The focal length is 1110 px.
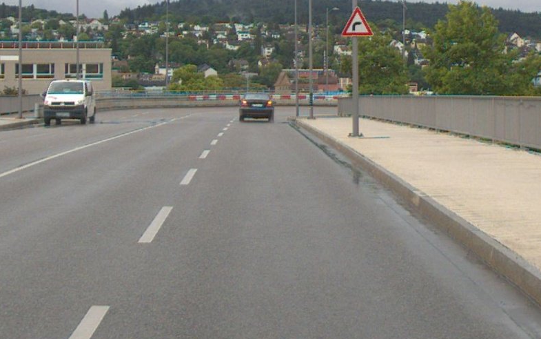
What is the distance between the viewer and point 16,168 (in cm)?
1891

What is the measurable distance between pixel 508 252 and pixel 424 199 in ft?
14.8

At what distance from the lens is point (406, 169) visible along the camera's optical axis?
56.3ft

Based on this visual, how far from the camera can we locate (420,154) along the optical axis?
798 inches

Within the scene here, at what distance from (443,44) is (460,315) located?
4816 centimetres

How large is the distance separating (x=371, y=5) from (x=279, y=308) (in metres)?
22.1

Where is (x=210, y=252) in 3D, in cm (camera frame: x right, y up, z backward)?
(-53, -69, -990)

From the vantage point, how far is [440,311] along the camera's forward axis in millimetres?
7324

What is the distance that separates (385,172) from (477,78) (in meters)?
36.1

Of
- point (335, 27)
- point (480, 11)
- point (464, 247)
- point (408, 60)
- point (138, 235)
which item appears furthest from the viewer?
point (408, 60)

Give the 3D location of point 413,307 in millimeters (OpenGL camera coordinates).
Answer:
(947, -865, -7466)

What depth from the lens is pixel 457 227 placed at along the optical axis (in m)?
11.2

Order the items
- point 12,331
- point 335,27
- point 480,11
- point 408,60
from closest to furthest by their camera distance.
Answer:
point 12,331
point 335,27
point 480,11
point 408,60

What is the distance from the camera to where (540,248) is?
8986 mm

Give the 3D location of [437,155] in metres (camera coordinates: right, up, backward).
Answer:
(3.04, 0.25, -20.23)

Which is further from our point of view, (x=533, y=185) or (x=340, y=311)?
(x=533, y=185)

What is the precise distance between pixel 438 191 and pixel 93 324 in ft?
23.7

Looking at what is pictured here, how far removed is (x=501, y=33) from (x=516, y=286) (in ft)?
159

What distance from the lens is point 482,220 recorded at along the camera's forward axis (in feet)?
35.9

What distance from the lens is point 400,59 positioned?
206 feet

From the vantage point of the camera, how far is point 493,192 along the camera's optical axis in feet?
43.6

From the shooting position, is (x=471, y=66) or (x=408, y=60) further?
(x=408, y=60)

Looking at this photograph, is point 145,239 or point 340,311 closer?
point 340,311
